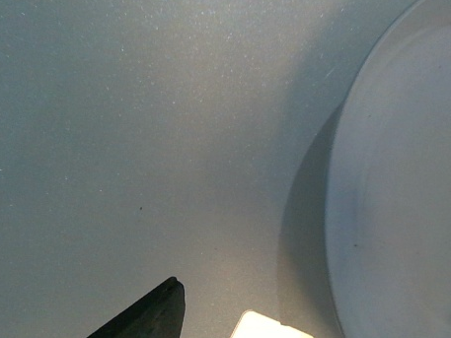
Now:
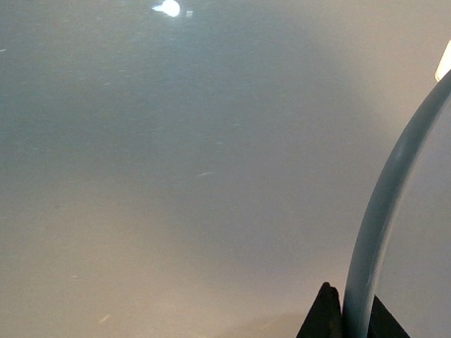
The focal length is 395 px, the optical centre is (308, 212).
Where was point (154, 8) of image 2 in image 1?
out of view
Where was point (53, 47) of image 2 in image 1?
out of view
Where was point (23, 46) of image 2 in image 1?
out of view
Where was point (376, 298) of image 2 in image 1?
on the gripper
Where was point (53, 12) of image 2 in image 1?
out of view
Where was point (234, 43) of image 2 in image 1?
out of view
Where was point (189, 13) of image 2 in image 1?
out of view
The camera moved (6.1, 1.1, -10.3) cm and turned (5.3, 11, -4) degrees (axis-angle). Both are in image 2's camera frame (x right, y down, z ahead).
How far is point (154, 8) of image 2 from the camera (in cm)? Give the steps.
Same point in image 1: out of view, so can't triangulate
Estimated depth ≈ 26.0 cm
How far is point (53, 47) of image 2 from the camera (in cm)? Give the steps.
Same point in image 1: out of view, so can't triangulate
Estimated depth ≈ 23.0 cm
